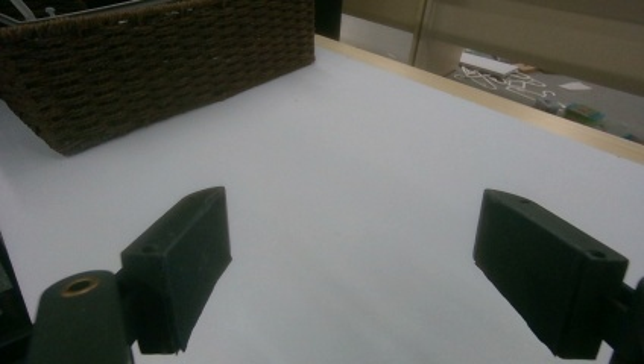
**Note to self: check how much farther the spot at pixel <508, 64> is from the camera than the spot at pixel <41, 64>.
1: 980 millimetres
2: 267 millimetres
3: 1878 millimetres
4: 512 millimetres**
3

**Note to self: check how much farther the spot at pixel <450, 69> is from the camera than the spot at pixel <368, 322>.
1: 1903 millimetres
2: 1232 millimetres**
1

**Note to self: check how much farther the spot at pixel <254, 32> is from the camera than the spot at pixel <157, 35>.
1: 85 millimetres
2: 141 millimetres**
1

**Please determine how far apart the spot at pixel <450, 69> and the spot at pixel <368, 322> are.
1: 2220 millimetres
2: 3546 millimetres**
1

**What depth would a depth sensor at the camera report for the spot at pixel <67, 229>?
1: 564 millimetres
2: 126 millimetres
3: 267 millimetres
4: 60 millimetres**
3

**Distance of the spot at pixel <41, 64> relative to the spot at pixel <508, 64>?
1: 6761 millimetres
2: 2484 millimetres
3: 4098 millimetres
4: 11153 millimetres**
2

